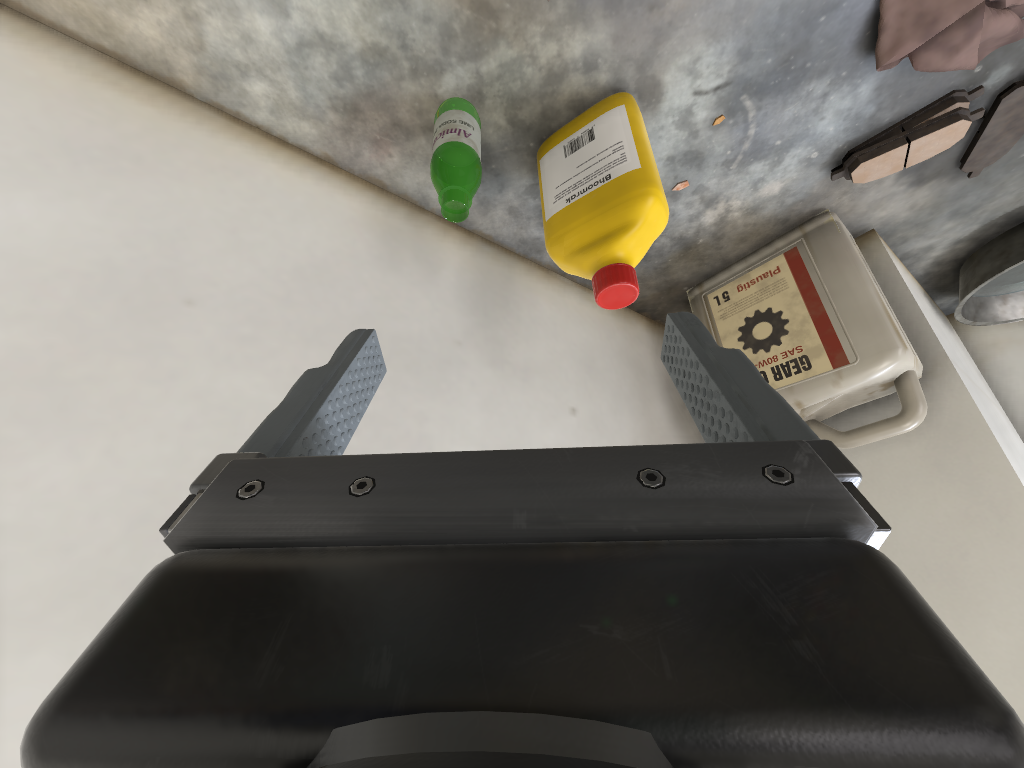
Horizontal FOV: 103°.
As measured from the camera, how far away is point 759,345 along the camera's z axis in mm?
590

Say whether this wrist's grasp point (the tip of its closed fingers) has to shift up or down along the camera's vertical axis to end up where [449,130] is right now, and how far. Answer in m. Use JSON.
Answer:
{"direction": "up", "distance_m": 0.226}

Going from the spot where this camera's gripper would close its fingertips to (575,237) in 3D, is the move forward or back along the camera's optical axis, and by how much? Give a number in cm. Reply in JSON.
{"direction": "forward", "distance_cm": 22.3}

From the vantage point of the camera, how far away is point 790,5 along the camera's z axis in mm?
366

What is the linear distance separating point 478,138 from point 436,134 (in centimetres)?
4.1

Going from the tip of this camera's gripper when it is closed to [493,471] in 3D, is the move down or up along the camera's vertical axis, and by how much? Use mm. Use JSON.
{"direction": "down", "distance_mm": 32}

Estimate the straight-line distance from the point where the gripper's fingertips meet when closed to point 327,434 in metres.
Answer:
0.077

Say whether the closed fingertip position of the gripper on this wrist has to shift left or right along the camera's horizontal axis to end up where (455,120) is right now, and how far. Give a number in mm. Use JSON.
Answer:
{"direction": "left", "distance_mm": 58}

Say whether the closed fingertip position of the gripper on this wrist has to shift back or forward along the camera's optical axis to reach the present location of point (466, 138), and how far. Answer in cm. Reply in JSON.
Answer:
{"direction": "forward", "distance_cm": 23.0}

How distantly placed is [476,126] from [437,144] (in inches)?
2.01

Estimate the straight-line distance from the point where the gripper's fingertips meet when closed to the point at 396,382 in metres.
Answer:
0.290

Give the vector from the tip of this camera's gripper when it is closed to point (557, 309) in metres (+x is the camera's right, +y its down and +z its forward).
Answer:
(0.067, -0.099, 0.472)

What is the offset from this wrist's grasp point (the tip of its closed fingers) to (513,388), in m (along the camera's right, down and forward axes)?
(-0.001, 0.022, 0.355)

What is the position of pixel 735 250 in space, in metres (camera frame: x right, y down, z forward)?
(0.345, -0.206, 0.637)

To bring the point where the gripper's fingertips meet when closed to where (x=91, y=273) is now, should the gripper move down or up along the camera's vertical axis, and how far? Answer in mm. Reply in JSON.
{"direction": "up", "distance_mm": 67}

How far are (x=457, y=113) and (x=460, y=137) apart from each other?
0.037m

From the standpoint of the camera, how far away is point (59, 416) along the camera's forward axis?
0.271 meters

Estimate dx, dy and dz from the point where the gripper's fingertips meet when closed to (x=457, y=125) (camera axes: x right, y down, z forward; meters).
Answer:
(-0.055, -0.233, 0.234)

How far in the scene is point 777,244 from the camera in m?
0.606

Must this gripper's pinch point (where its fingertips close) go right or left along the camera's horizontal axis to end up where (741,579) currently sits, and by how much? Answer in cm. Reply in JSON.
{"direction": "right", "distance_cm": 2.7}
